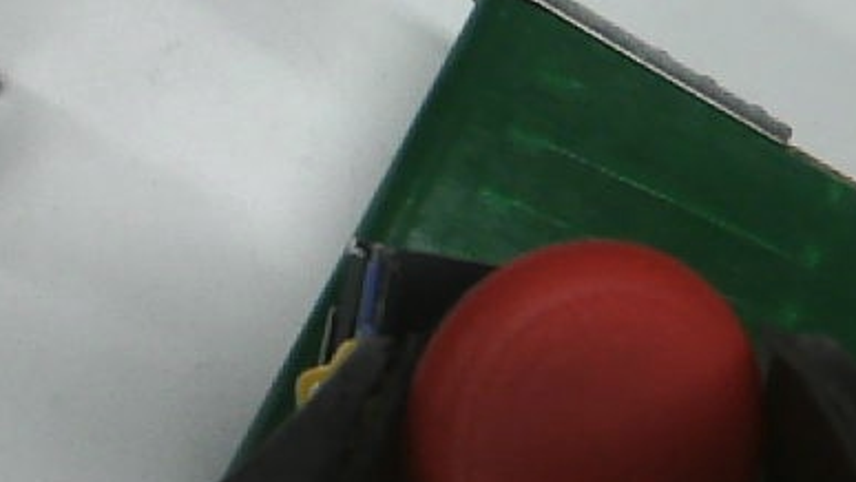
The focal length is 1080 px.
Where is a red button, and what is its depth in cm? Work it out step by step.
Position in the image: (587, 403)
Edge pixels: (408, 436), (759, 436)
Span in pixels = 759 - 408 = 351 px
Actual span ≈ 3.7 cm
Depth = focal length * actual span / span in pixels = 1080 * 3.7 / 351 = 11.4 cm
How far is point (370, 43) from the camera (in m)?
0.298
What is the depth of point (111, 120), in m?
0.273
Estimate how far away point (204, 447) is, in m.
0.268
